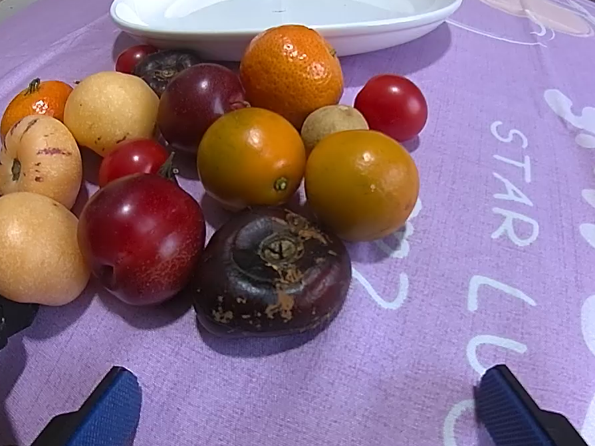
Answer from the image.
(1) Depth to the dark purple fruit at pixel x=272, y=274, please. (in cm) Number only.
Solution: 11.4
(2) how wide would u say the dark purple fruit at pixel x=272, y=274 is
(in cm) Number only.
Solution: 4.6
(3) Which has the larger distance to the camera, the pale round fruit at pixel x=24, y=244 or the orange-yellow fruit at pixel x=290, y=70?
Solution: orange-yellow fruit
